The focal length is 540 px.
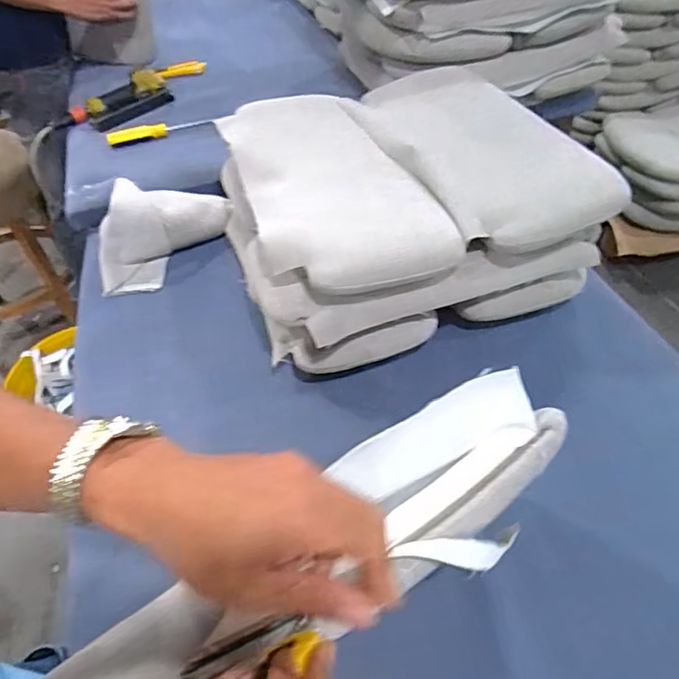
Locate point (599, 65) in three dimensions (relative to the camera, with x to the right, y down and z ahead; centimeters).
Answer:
(48.9, -51.4, 101.7)

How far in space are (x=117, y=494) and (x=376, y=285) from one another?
386 mm

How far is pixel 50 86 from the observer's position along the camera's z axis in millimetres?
1271

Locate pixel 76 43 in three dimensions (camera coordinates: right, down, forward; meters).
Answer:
(-0.636, -0.717, 1.311)

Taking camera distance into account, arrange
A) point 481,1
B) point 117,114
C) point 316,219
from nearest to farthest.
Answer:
point 316,219 < point 481,1 < point 117,114

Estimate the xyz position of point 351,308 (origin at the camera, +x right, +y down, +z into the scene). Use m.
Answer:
(0.013, -0.035, 0.618)

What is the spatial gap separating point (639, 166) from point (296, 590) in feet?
6.00

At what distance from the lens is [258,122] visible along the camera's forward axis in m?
0.80

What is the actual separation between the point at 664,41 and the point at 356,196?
67.50 inches

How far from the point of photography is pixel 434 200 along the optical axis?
0.68 metres

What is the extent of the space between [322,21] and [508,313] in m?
1.06

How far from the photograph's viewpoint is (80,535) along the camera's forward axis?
0.57m

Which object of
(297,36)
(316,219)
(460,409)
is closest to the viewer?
(460,409)

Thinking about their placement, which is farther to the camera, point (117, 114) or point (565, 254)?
point (117, 114)

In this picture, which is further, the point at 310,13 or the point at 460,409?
the point at 310,13

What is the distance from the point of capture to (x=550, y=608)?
1.555 ft

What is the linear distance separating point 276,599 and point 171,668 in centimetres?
9.4

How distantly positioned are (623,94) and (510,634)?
1.99 metres

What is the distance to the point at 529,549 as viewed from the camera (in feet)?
1.65

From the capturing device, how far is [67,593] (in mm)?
555

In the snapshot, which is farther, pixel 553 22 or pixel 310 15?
pixel 310 15

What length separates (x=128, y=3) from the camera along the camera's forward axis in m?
1.24

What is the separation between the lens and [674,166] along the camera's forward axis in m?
1.64
